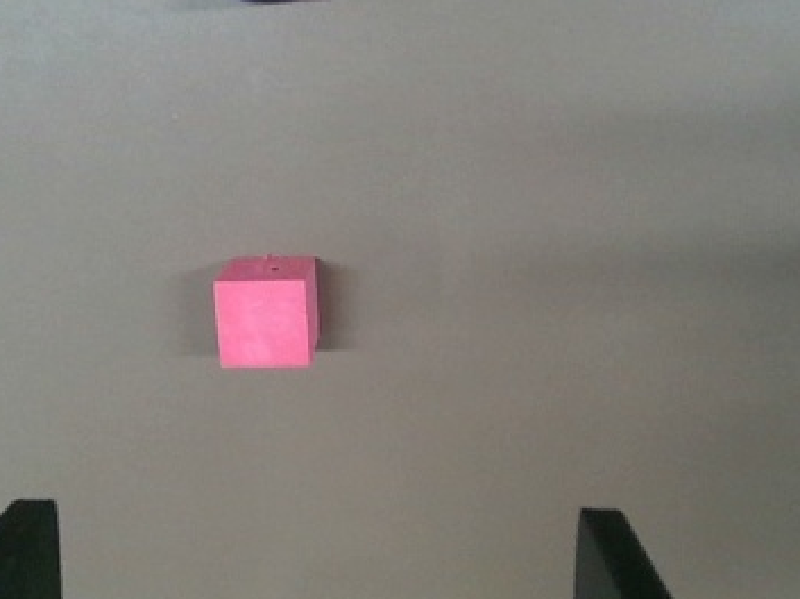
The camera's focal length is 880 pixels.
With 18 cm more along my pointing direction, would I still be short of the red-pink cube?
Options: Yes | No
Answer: Yes
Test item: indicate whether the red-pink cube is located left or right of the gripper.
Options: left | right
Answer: left
